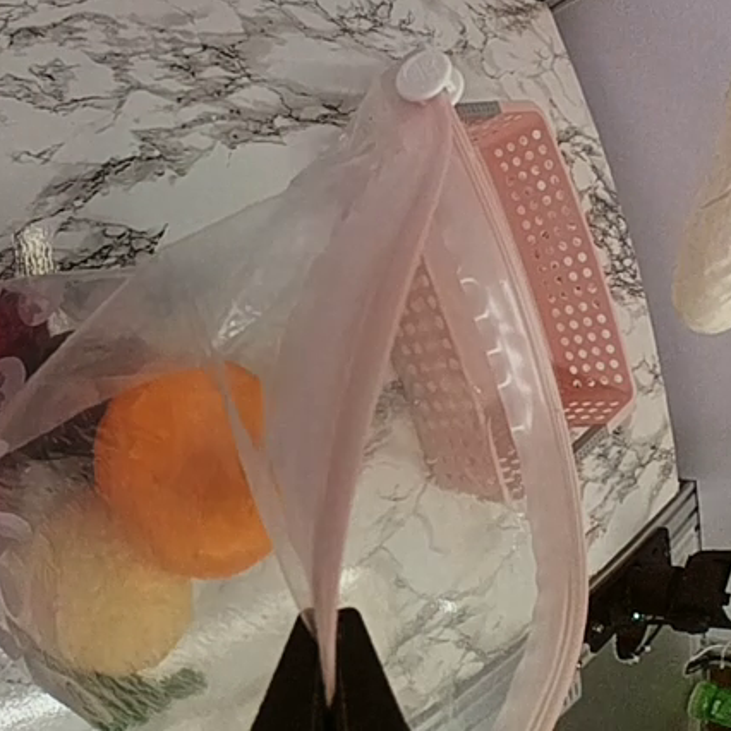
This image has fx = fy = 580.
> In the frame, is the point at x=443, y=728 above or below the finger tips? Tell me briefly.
The point at x=443, y=728 appears below the finger tips in the frame.
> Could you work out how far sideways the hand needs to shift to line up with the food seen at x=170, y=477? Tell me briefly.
Best guess: 5.5 cm left.
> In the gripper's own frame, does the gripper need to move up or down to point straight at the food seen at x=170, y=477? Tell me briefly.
Move down.
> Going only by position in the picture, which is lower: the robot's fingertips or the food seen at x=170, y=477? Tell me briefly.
The robot's fingertips are lower in the picture.
